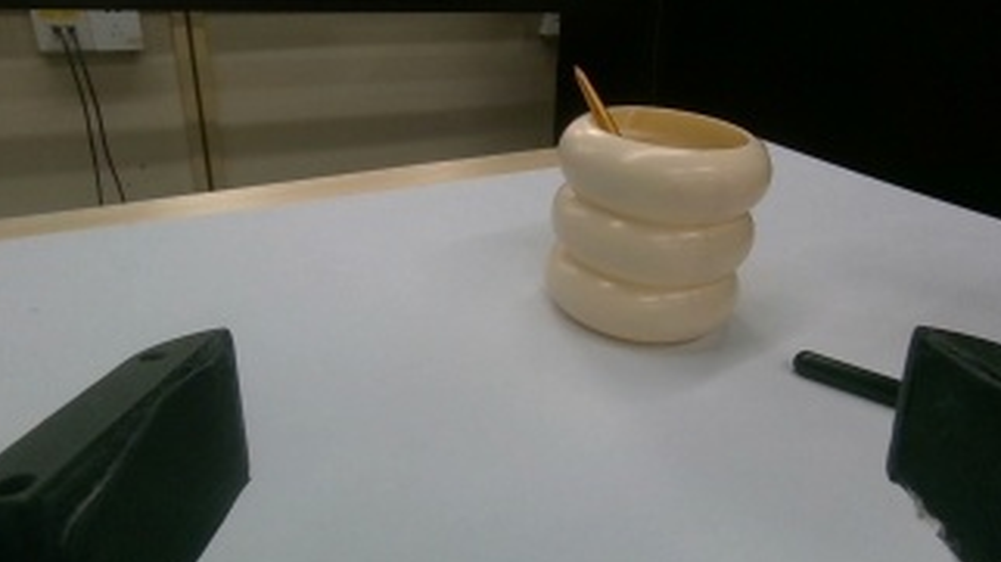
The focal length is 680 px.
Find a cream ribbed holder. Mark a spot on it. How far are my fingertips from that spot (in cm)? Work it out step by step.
Where the fingertips would meet: pixel (555, 353), depth ≈ 11.4 cm
Cream ribbed holder: pixel (663, 187), depth ≈ 29.4 cm
Ahead = object depth − fingertip depth = 29.4 − 11.4 = 18.0 cm
Right of the fingertips ≈ 6.3 cm
Down from the fingertips ≈ -6.0 cm
Distance = √(ahead² + right² + down²) = √(18.0² + 6.3² + (-6.0)²) = 20.0 cm
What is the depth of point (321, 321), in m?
0.336
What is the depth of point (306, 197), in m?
0.532
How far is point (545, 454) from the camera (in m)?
0.264
